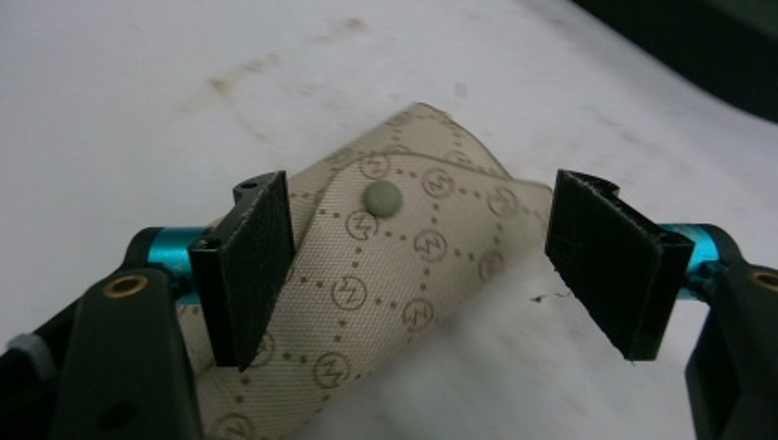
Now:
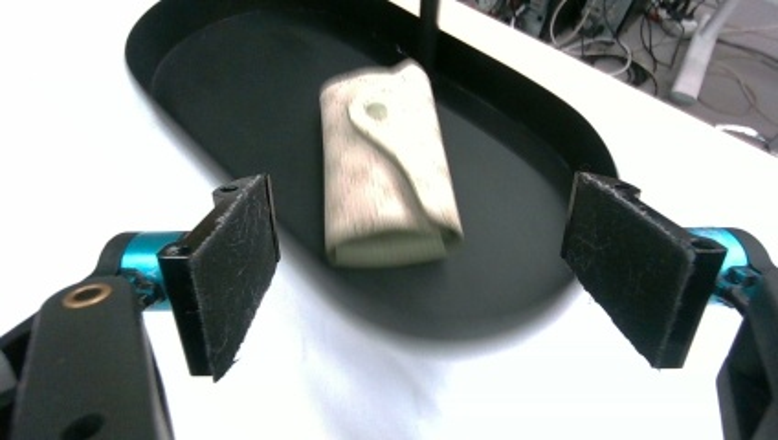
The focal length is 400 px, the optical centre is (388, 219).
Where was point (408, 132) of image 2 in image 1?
out of view
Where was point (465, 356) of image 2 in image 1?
out of view
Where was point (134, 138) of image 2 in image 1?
out of view
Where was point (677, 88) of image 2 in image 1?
out of view
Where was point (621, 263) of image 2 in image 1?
on the gripper
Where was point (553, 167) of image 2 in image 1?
out of view
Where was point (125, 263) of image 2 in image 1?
on the gripper
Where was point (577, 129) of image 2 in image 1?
out of view
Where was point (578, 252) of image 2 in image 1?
on the gripper
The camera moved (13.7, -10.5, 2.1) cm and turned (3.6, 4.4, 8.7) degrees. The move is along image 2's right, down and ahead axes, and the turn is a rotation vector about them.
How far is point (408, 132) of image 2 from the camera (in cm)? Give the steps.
Same point in image 1: out of view, so can't triangulate
Depth by eye ≈ 18.0 cm
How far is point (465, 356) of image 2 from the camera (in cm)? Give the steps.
Same point in image 1: out of view, so can't triangulate
Depth by eye ≈ 16.0 cm
